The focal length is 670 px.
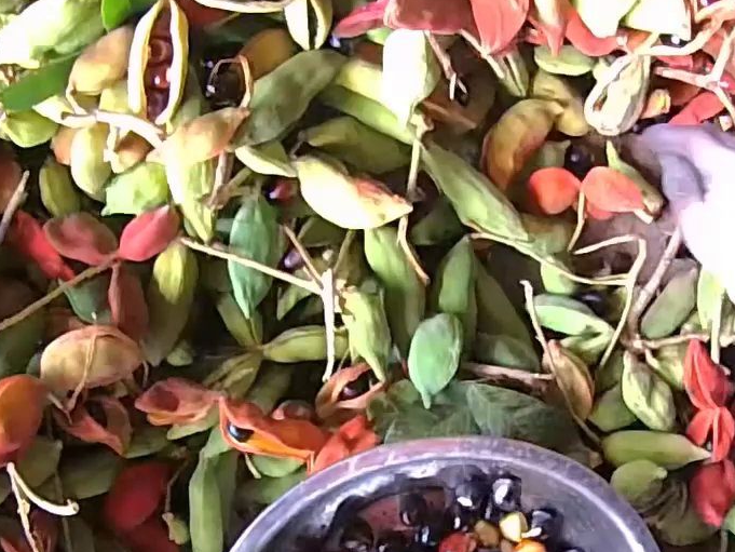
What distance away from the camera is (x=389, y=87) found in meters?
0.42

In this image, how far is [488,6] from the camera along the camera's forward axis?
0.36m

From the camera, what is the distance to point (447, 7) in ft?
1.17

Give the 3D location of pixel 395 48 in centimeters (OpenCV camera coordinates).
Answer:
(1.2, -14.6, 40.6)

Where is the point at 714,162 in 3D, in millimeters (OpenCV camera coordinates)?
(218, -85, 388)

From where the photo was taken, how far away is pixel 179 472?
1.665ft

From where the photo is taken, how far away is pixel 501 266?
53.9 centimetres

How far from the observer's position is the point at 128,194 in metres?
0.43

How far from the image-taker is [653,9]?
367mm

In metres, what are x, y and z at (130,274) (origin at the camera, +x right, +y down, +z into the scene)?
(-0.171, -0.008, 0.462)

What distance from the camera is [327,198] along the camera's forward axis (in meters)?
0.45

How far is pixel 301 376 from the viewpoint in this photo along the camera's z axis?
0.52m
